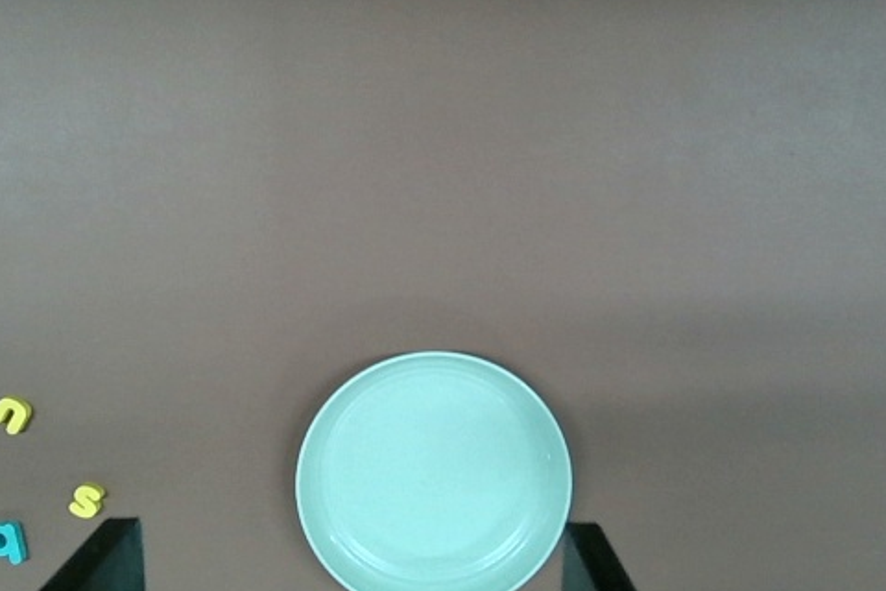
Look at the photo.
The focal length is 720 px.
With respect to the fingers, the blue plate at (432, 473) is located on the right.
The estimated depth of the blue plate from the camera is 534 mm.
